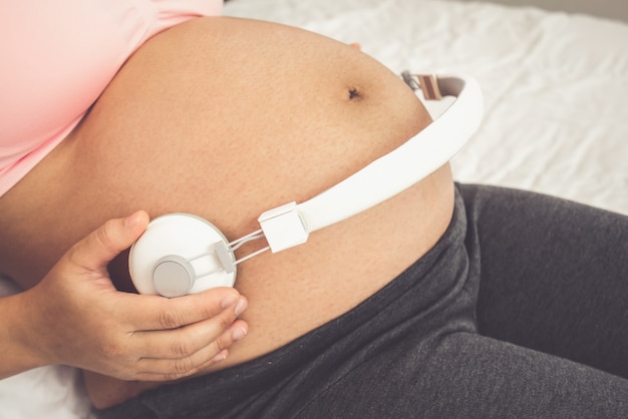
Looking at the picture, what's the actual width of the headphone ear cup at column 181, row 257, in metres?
about 0.065 metres
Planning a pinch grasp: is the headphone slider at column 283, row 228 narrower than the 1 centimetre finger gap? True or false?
false
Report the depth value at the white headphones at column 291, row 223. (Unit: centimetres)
about 51.7 centimetres
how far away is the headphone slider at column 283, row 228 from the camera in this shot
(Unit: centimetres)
about 51.9 centimetres
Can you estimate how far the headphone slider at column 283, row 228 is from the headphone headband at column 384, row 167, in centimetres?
about 7.2 centimetres
